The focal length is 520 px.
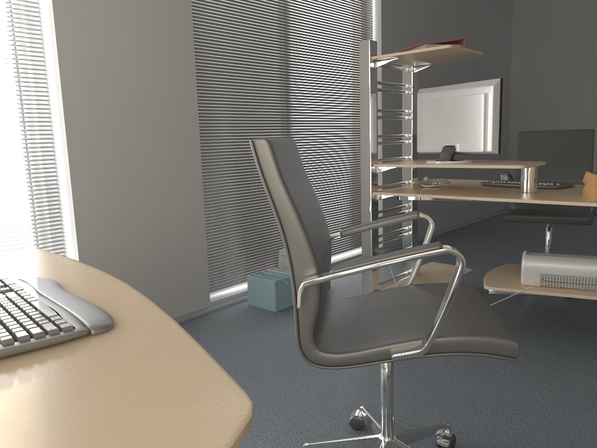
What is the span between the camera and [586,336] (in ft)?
8.65

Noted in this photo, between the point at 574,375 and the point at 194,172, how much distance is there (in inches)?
87.0

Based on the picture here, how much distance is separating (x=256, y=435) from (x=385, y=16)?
374 cm

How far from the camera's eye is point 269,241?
3.69 meters

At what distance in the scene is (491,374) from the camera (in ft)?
7.41

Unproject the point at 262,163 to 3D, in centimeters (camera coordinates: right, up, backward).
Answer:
(-9, 15, -127)

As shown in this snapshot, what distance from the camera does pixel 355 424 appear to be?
1.86 metres

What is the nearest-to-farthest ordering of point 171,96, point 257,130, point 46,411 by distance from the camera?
point 46,411 < point 171,96 < point 257,130

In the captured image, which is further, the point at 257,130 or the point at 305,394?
the point at 257,130

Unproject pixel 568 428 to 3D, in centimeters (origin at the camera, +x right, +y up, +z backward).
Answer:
(96, -72, -183)

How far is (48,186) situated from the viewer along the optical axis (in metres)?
2.57

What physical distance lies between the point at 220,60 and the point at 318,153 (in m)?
1.13

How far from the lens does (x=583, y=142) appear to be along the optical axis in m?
3.50

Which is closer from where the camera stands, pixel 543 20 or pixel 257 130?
pixel 257 130

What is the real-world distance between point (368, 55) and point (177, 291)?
5.67ft

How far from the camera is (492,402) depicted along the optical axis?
202cm

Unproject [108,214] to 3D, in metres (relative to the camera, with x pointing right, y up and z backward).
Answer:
(-0.98, 0.05, -2.68)

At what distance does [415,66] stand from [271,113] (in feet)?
3.36

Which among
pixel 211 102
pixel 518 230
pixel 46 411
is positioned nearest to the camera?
pixel 46 411

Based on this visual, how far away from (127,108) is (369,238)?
151cm

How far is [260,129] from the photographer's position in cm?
354

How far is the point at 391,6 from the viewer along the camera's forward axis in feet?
14.7

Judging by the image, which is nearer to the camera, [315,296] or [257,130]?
[315,296]
